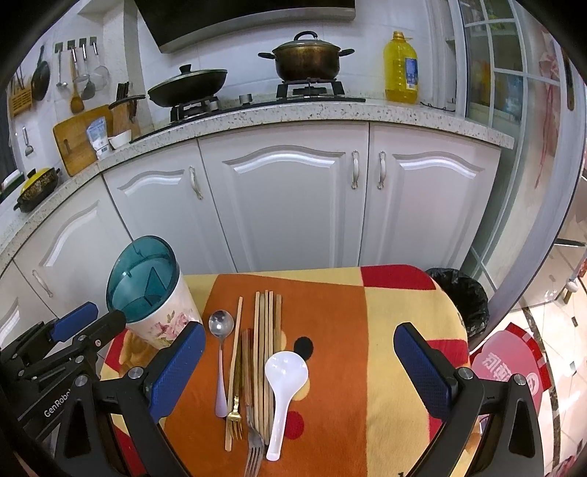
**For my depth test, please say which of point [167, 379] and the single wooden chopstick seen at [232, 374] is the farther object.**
the single wooden chopstick seen at [232, 374]

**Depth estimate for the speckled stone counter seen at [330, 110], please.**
0.417 m

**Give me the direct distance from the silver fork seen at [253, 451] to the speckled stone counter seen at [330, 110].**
0.611 m

